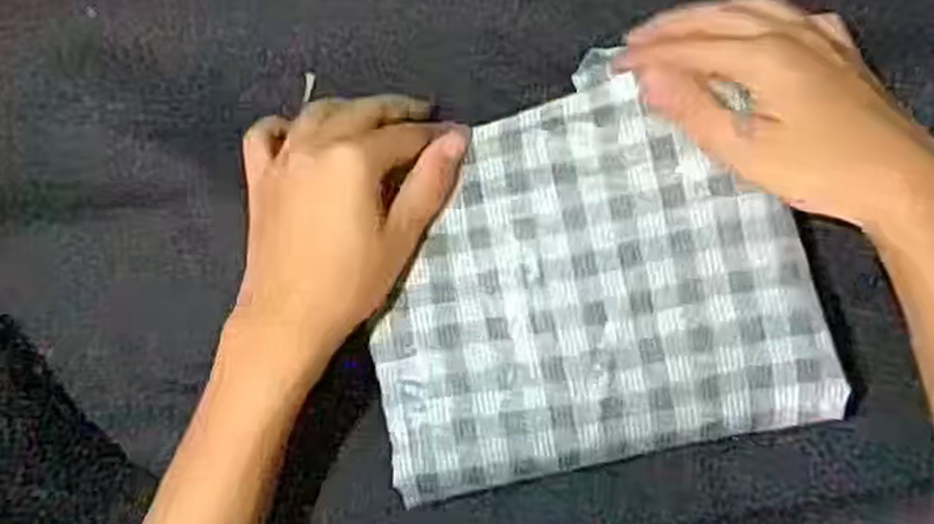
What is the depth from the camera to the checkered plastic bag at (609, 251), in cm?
41.7
